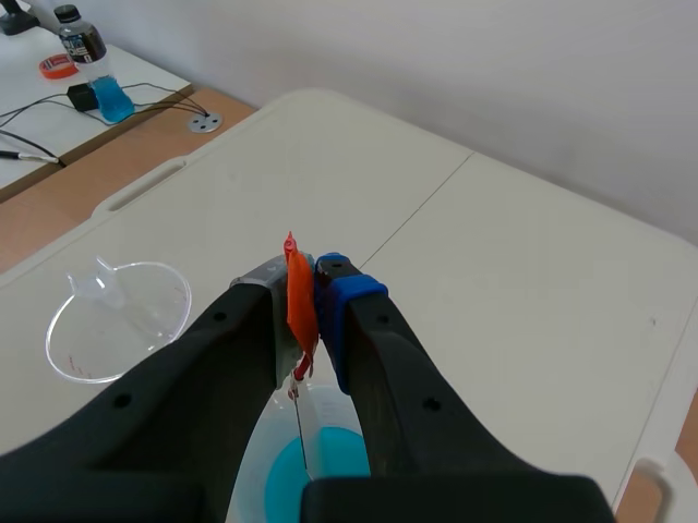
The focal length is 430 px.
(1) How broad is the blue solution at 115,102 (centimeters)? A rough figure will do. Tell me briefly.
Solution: The blue solution at 115,102 is approximately 6 cm in width.
